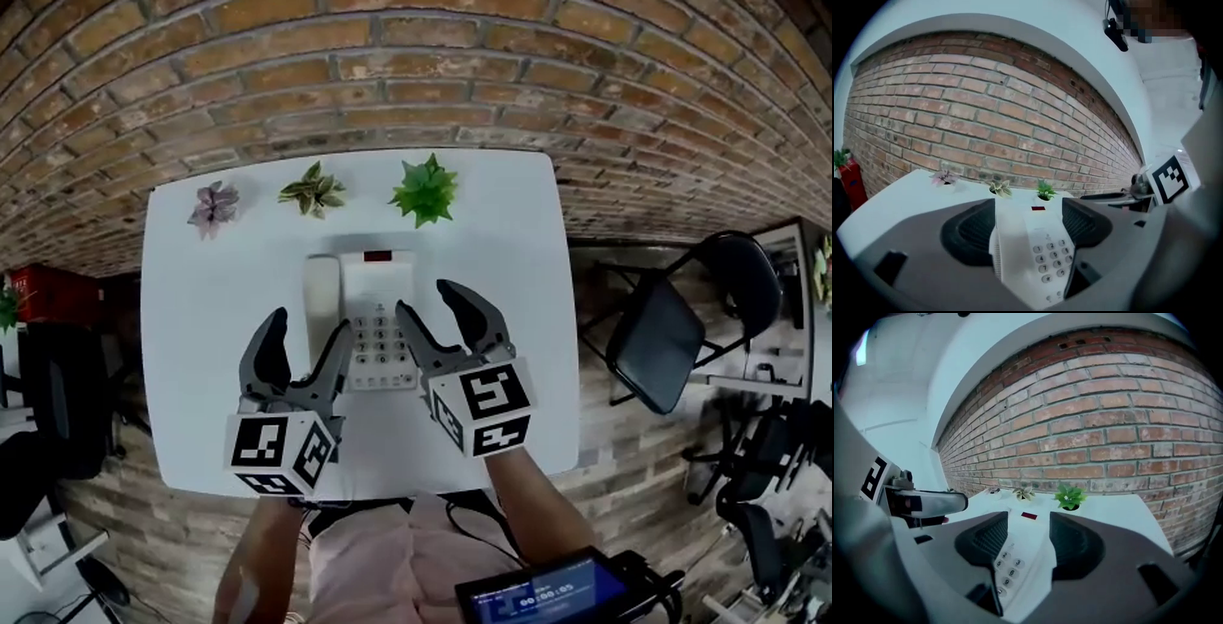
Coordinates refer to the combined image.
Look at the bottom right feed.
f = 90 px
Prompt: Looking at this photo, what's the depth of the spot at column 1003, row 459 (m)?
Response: 0.477 m

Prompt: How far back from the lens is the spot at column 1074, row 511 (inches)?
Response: 8.0 in

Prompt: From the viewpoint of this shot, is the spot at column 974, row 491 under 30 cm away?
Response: no

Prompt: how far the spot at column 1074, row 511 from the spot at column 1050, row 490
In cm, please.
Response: 18.3 cm

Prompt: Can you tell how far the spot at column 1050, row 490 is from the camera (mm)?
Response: 385 mm

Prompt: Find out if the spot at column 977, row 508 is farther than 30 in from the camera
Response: no

